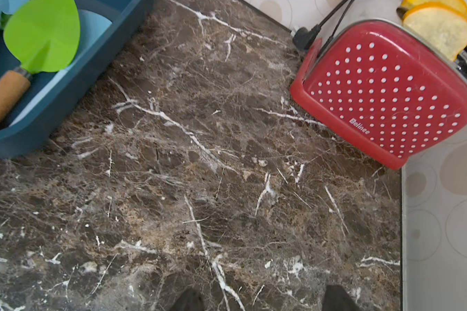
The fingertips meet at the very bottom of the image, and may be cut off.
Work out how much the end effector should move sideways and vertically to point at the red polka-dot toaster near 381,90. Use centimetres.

Right: 18.0 cm, then up: 2.5 cm

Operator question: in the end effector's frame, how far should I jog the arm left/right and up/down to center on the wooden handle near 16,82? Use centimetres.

Left: 29.2 cm, then up: 4.8 cm

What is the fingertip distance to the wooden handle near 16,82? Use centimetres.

36.8 cm

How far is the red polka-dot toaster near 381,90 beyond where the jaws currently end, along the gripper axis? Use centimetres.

31.2 cm

